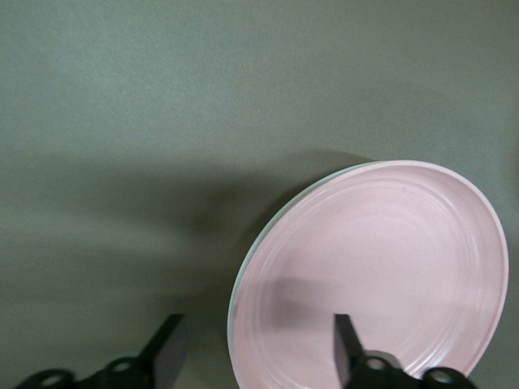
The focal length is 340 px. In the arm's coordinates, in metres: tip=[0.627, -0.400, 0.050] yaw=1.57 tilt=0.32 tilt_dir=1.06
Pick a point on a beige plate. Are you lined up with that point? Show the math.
Beige plate: at (245, 269)
Going straight down, the gripper lands at: (244, 290)
Offset right in the image ≈ 0.001 m
Offset up in the image ≈ 0.013 m
Image right, in the arm's axes = (cos(yaw), sin(yaw)) = (cos(1.57), sin(1.57)) = (0.001, 1.000)
Image up, in the arm's axes = (-sin(yaw), cos(yaw)) = (-1.000, 0.001)
Move = offset right * image right + offset up * image up = 0.001 * (0.001, 1.000) + 0.013 * (-1.000, 0.001) = (-0.013, 0.001) m
Target = tip + move = (0.627, -0.400) + (-0.013, 0.001) = (0.614, -0.399) m
Distance to move = sqrt((-0.013)^2 + 0.001^2) = 0.013 m
Lined up (within 0.02 m)? 0.013 < 0.02, so yes
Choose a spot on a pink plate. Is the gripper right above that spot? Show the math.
Pink plate: at (390, 268)
Going straight down, the gripper lands at: (244, 290)
Offset right in the image ≈ 0.107 m
Offset up in the image ≈ -0.006 m, after correcting for the viewing angle (in raw pixels, the point is above the landing spot)
Image right, in the arm's axes = (cos(yaw), sin(yaw)) = (cos(1.57), sin(1.57)) = (0.001, 1.000)
Image up, in the arm's axes = (-sin(yaw), cos(yaw)) = (-1.000, 0.001)
Move = offset right * image right + offset up * image up = 0.107 * (0.001, 1.000) + (-0.006) * (-1.000, 0.001) = (0.006, 0.107) m
Target = tip + move = (0.627, -0.400) + (0.006, 0.107) = (0.633, -0.293) m
Distance to move = sqrt(0.006^2 + 0.107^2) = 0.107 m
Lined up (within 0.02 m)? 0.107 >= 0.02, so no
